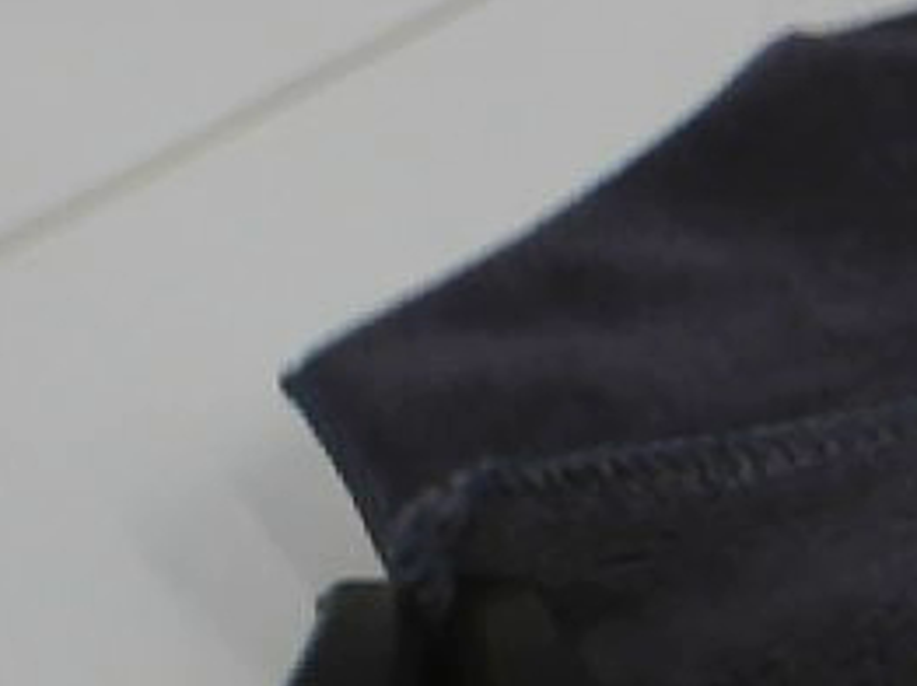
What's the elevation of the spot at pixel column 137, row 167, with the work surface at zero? 0.0 cm
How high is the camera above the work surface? 23.3 cm
